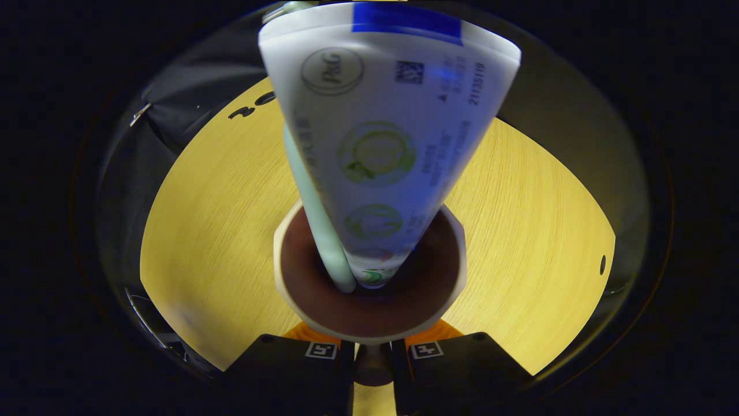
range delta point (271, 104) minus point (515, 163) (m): 0.04
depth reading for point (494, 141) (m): 0.22
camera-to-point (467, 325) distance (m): 0.15
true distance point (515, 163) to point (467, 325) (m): 0.26
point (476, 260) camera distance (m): 0.17
